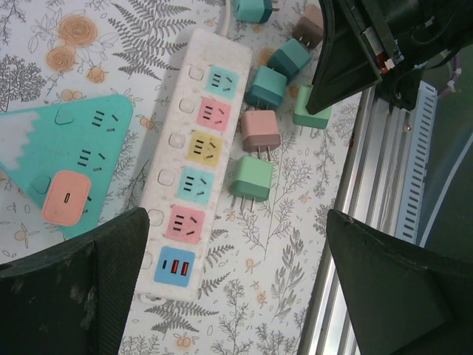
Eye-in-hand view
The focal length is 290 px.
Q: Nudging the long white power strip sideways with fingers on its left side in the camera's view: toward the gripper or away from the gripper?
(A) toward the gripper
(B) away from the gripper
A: A
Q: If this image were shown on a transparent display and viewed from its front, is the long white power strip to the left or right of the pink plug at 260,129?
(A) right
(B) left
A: B
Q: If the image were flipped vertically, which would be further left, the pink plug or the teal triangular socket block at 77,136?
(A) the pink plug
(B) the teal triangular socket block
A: B
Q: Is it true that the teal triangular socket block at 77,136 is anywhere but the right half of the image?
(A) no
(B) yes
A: B
